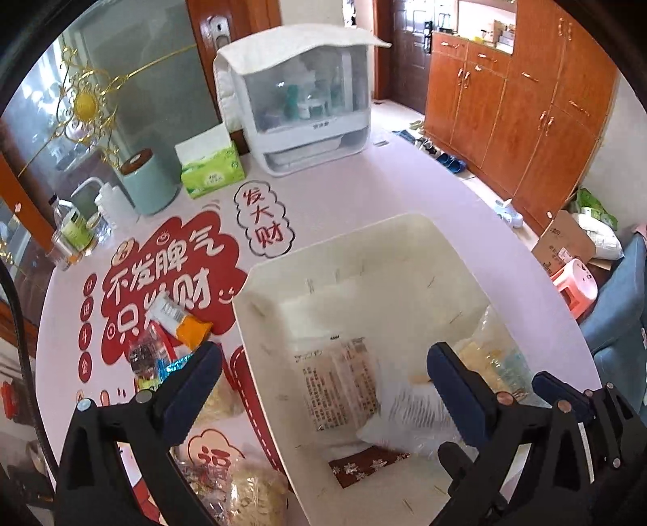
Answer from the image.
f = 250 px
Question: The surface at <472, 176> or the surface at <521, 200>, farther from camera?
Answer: the surface at <472, 176>

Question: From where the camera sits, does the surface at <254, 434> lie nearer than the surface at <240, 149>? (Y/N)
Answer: Y

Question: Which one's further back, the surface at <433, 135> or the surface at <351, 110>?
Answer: the surface at <433, 135>

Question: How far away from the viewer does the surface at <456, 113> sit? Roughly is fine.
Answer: 5 feet

